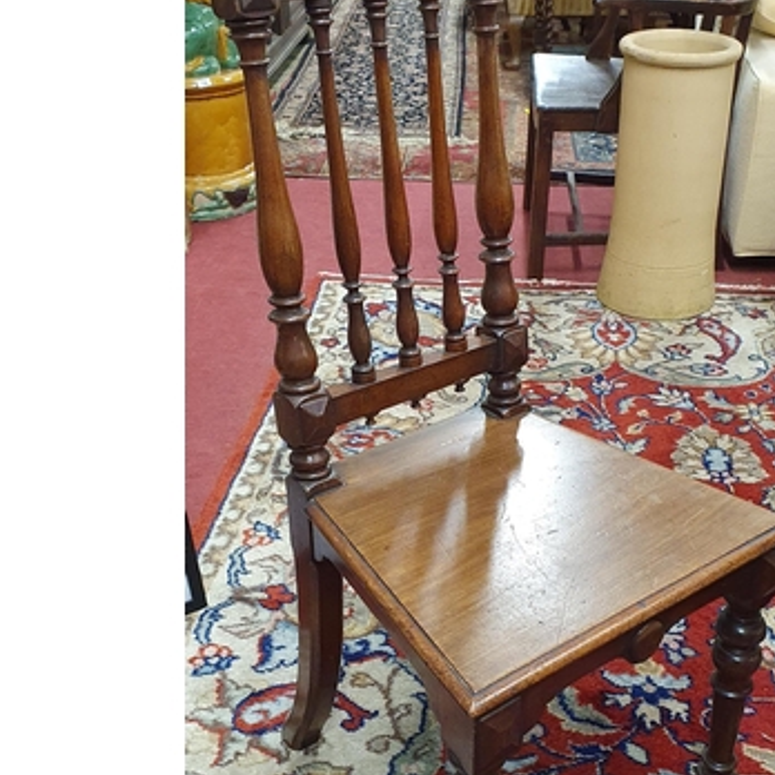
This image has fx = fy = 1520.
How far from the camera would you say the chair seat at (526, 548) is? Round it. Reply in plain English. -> It's roughly 1.7 metres from the lens.
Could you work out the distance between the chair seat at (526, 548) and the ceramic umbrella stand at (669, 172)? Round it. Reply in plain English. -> ~1.5 metres
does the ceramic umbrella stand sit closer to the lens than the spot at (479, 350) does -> no
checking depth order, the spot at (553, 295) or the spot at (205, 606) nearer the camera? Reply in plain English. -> The spot at (205, 606) is closer.
